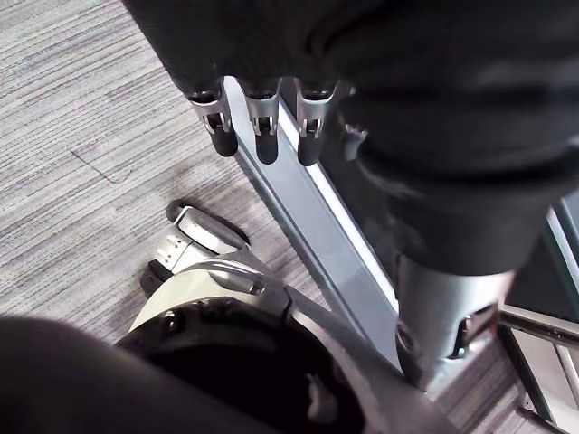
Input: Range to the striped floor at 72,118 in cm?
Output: approximately 52.6 cm
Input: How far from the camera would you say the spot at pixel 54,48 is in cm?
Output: approximately 51.8 cm
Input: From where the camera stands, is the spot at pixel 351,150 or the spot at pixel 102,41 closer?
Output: the spot at pixel 351,150
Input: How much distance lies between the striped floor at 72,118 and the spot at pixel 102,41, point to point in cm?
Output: approximately 16.6 cm
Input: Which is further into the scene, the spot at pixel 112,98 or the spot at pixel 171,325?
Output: the spot at pixel 112,98
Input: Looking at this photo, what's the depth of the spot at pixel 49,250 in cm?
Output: approximately 51.4 cm
